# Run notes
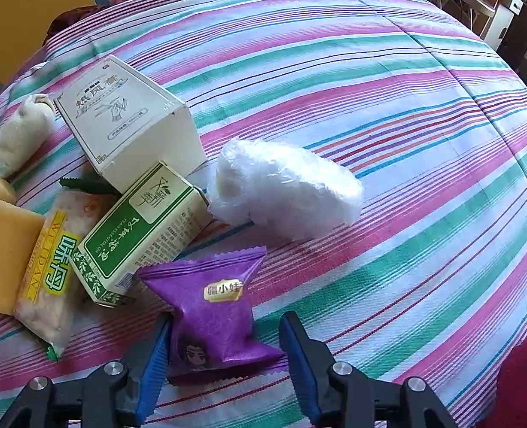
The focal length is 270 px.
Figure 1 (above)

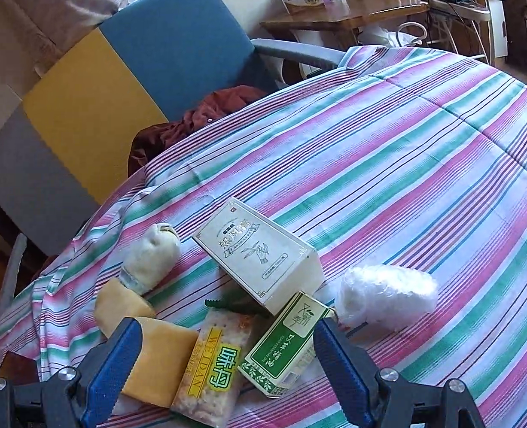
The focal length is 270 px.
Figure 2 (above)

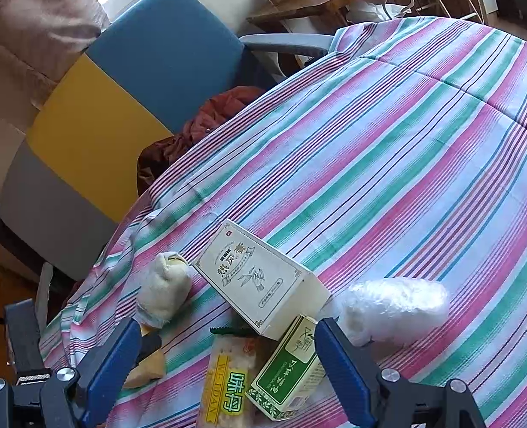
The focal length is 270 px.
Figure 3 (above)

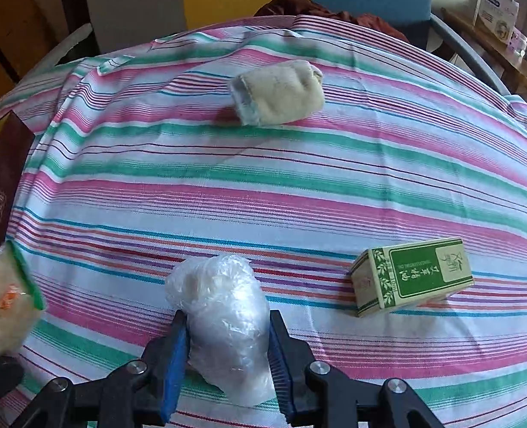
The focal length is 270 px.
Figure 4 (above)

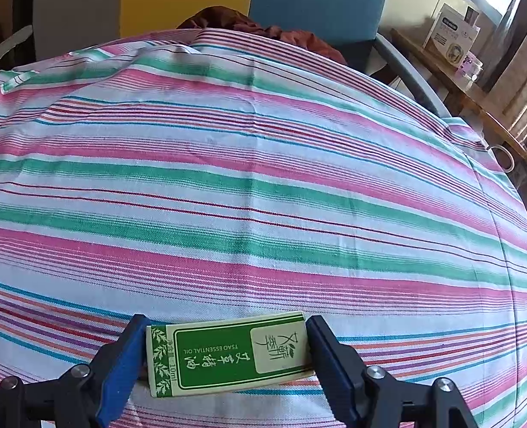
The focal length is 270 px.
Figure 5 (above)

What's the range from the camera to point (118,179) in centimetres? 15.9
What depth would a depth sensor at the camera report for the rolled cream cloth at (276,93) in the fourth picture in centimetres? 17.9
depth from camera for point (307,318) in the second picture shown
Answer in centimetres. 16.2
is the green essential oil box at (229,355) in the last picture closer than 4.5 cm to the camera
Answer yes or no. no
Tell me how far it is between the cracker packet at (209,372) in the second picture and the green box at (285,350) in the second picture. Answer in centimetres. 6.3
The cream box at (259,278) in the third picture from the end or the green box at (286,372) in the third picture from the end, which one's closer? green box
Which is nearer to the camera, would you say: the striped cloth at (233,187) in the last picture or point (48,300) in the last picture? point (48,300) in the last picture
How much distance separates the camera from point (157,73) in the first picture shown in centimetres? 19.2
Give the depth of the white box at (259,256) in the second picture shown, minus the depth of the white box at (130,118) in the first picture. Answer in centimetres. 7.4
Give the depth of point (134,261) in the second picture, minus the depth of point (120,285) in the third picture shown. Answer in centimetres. -10.0
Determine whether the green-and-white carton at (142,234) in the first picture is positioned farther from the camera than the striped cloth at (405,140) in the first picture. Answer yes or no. no
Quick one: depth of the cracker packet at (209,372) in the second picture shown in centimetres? 16.7
